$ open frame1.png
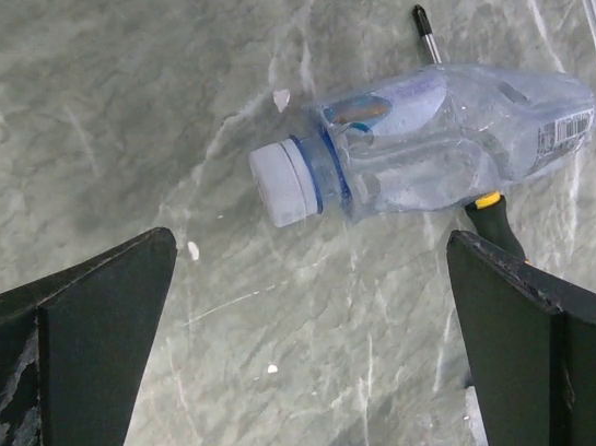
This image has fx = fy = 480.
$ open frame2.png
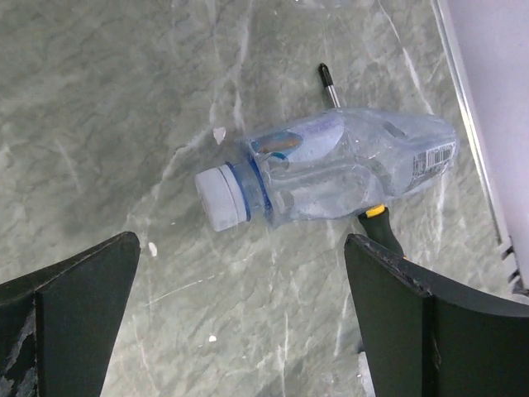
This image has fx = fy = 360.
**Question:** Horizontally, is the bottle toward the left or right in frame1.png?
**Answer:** right

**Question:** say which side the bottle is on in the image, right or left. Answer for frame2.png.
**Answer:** right

